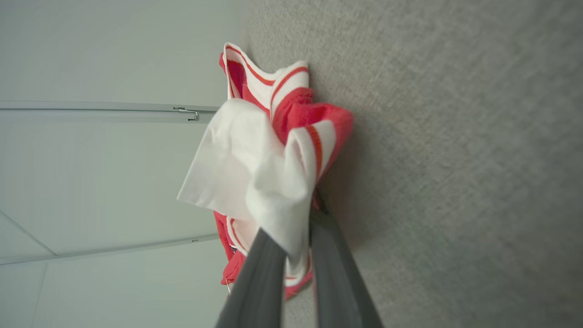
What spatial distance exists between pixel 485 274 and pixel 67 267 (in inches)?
54.47

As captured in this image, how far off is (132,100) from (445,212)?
0.71 metres

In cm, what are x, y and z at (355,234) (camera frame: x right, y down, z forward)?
(2.8, 3.2, 10.1)

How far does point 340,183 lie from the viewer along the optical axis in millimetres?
105

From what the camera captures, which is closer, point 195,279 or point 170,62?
point 170,62

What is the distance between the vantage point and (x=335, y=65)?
95 millimetres

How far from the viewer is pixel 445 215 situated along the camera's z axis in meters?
0.07

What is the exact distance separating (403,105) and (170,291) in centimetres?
125.4

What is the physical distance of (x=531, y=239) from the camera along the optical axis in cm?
5.0

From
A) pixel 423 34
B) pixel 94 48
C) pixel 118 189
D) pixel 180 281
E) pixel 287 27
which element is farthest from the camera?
pixel 180 281

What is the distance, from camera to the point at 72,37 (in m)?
0.44

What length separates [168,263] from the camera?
3.460 feet

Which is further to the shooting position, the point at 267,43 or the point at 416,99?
the point at 267,43

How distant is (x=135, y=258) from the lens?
3.319ft

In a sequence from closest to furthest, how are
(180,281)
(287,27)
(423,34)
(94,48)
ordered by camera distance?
(423,34) < (287,27) < (94,48) < (180,281)

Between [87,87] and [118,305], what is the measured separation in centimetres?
90.8

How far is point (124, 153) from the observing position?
665 mm

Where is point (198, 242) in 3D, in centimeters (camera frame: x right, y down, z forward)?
(-48.5, 40.6, 115.0)

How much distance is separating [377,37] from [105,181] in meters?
0.90

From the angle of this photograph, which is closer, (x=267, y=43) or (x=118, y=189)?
(x=267, y=43)

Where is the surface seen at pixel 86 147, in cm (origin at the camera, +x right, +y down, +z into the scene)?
(-57.8, -4.5, 60.9)

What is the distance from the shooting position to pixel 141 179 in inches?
29.70

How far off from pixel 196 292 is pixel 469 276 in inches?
48.54
